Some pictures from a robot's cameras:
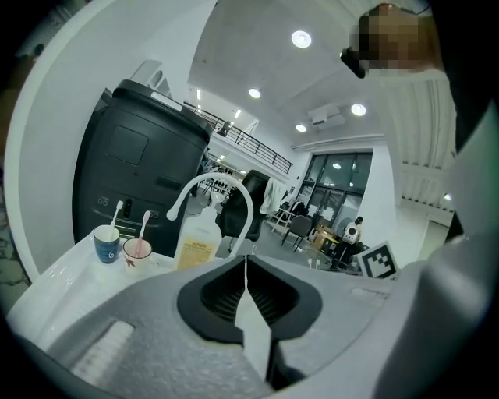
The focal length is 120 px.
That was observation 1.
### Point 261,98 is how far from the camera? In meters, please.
4.24 meters

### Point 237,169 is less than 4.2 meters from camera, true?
no

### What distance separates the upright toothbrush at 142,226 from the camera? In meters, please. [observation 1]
0.27 meters

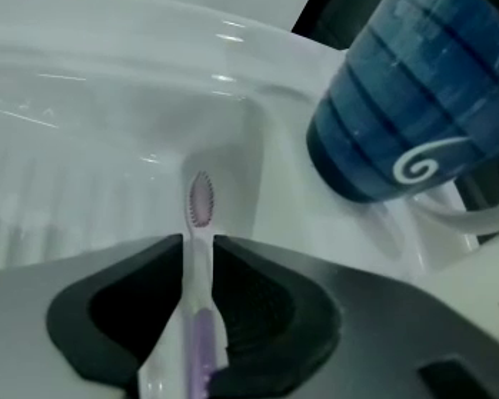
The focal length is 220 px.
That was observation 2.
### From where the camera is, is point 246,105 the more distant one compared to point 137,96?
yes

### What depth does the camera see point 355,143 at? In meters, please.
0.08 meters

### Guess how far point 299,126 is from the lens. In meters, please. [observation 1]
4.90 meters

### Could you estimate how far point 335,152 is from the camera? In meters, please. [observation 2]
0.09 meters

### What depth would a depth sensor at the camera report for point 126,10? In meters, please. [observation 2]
0.08 meters

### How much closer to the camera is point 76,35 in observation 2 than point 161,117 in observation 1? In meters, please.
0.29 meters

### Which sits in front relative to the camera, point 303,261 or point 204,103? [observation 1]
point 303,261

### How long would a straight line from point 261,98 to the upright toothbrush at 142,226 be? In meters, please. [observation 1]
6.04 meters

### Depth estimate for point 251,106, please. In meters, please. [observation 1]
4.84 meters

